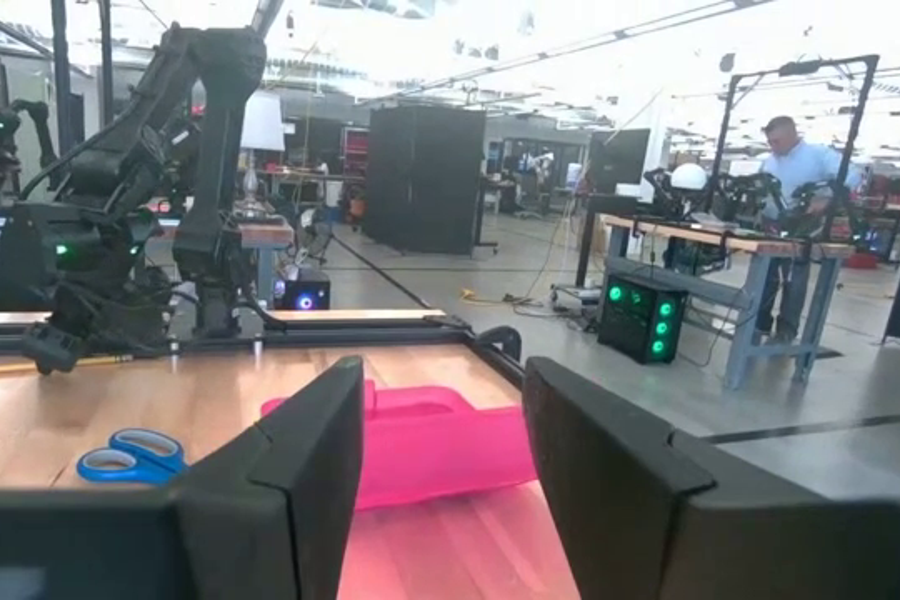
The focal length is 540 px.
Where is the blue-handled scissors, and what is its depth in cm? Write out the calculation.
Position in the image: (140, 459)
Edge pixels: (86, 454), (184, 457)
Apparent size = sqrt((184 - 86)**2 + (457 - 454)**2) = 98 px
Real size ~ 7.9 cm
Distance = focal length * real size / apparent size = 540 * 7.9 / 98 = 43.5 cm
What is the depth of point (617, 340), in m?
3.74
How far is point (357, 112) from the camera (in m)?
5.09
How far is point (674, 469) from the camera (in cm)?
6.2
